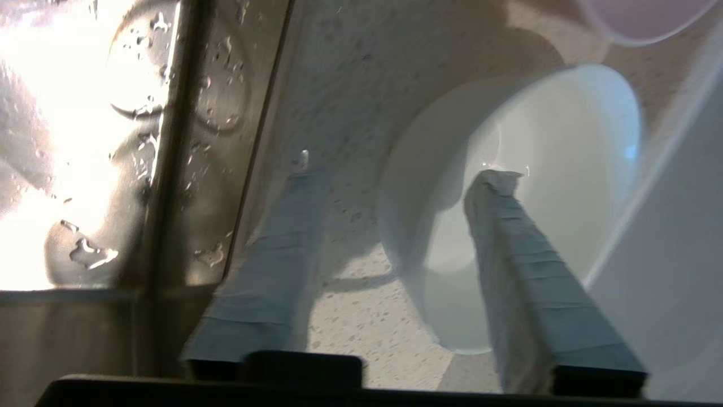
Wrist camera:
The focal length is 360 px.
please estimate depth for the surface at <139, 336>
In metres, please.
0.314 metres
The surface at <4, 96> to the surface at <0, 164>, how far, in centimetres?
5.1 centimetres
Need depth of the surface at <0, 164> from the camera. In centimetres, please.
26.7 centimetres
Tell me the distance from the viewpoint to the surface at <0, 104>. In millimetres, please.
254 millimetres
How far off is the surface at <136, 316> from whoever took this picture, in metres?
0.327 metres
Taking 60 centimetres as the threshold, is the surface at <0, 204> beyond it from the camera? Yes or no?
no
